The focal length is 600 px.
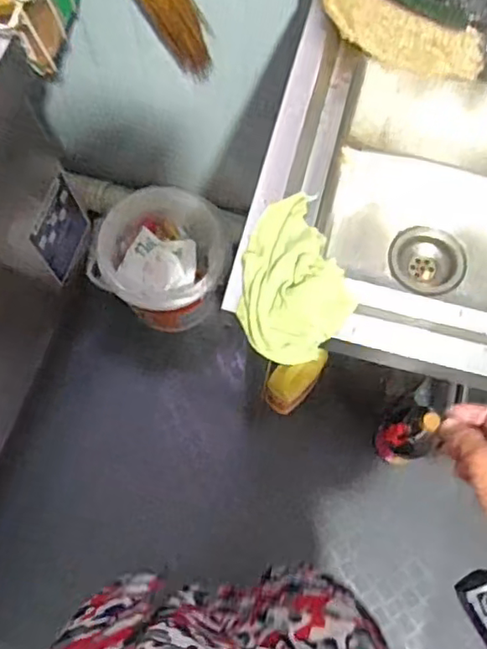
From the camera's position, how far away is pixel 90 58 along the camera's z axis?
45.67 inches

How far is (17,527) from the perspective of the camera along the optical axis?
124.4cm

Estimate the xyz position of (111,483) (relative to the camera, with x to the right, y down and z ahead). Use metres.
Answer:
(-0.290, 0.352, 1.322)

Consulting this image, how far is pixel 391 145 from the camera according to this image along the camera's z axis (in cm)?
90.9

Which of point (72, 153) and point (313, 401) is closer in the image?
point (313, 401)

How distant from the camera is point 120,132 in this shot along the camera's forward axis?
1.326m

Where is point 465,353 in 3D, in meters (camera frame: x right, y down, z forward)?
(0.233, 0.031, 0.626)

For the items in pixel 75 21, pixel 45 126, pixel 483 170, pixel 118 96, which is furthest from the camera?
pixel 45 126

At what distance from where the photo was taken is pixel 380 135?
35.29 inches

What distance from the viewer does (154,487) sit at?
4.365 ft

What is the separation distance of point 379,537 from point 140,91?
103.1 cm

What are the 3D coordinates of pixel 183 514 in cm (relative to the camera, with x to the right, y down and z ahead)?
(-13.3, 42.1, 132.0)

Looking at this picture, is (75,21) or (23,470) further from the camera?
(23,470)

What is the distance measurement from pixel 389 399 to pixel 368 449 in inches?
4.88

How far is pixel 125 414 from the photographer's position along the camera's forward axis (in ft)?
4.405

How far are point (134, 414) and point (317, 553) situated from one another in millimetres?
499

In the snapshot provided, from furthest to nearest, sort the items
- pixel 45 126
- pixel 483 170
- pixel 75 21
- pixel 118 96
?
pixel 45 126 > pixel 118 96 > pixel 75 21 > pixel 483 170

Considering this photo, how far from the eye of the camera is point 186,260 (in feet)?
4.186

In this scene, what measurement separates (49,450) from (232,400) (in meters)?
0.410

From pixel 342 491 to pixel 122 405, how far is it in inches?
20.35

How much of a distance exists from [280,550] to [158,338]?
53.5cm

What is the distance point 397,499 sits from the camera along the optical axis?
1.250 m

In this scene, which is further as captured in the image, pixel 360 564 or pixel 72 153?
pixel 72 153
